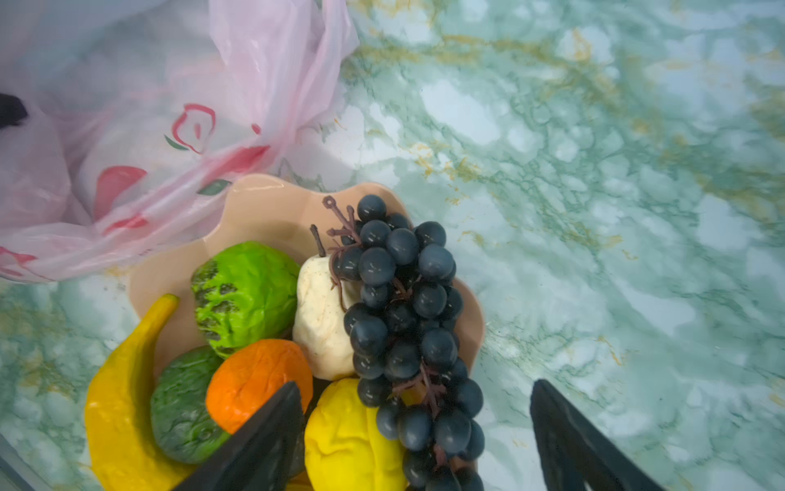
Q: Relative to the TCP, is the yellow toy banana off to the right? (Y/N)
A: N
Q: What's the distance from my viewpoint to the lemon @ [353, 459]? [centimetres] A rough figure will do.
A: The camera is 15 centimetres from the lemon @ [353, 459].
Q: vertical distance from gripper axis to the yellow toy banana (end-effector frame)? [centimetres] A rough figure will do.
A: Move 9 centimetres down.
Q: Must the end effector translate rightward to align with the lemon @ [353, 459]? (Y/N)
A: N
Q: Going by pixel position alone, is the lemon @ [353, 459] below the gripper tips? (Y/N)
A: Y.
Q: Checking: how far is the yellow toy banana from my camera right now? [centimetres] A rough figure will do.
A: It's 16 centimetres away.
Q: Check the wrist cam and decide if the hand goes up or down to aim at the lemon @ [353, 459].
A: The gripper should go down.
